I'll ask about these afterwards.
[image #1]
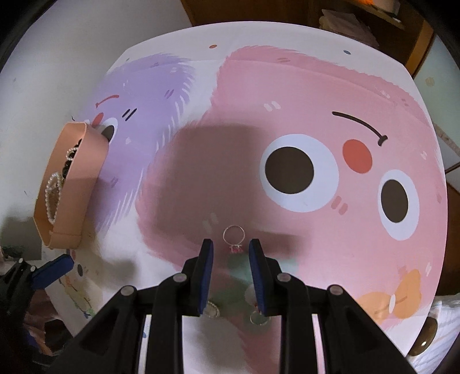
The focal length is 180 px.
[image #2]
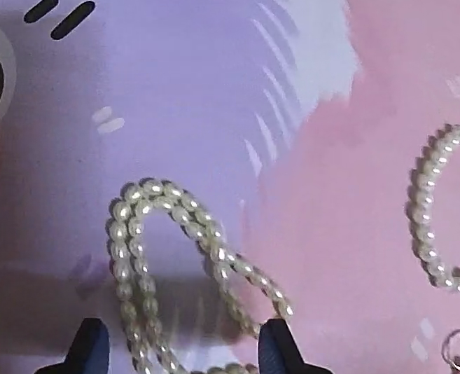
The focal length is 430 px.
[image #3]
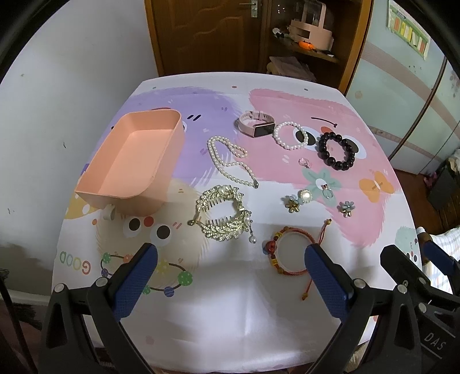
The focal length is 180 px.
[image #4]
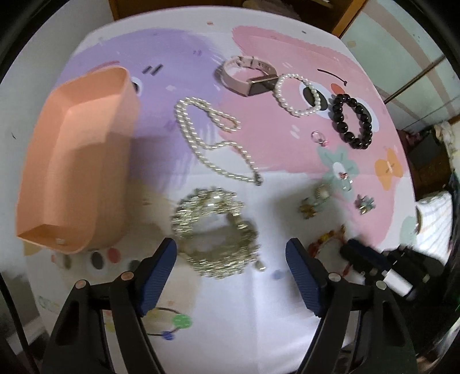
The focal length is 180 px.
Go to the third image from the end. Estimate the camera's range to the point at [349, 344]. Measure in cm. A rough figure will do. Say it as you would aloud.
fifteen centimetres
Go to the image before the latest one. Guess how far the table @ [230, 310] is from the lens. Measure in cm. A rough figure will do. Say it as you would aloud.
sixteen centimetres
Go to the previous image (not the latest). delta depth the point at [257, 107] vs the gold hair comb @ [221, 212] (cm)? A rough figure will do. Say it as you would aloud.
twelve centimetres
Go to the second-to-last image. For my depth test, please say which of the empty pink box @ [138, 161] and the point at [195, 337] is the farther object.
the empty pink box @ [138, 161]
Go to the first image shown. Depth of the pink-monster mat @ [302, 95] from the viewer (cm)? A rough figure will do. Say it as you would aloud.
fifteen centimetres
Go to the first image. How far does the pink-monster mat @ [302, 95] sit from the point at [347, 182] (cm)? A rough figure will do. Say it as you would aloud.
ten centimetres
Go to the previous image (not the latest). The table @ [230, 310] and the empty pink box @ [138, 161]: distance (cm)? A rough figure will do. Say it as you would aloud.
twenty-six centimetres
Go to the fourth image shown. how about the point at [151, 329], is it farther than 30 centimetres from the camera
no
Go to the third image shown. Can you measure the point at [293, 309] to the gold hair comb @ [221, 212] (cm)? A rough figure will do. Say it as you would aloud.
fifteen centimetres
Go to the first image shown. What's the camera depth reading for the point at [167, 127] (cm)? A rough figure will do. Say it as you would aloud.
seventeen centimetres
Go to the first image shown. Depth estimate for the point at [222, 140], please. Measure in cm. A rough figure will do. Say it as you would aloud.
fifteen centimetres
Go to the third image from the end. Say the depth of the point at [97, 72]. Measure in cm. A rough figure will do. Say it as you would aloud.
fifteen centimetres
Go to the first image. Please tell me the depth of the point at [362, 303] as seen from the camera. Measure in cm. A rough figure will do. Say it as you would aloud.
ten centimetres
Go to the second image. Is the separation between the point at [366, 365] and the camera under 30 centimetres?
yes
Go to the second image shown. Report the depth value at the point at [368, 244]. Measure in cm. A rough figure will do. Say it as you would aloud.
sixteen centimetres
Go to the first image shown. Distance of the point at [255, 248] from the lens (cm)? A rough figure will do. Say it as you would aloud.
eleven centimetres
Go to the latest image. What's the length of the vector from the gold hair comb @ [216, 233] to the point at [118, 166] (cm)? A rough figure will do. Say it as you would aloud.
ten centimetres
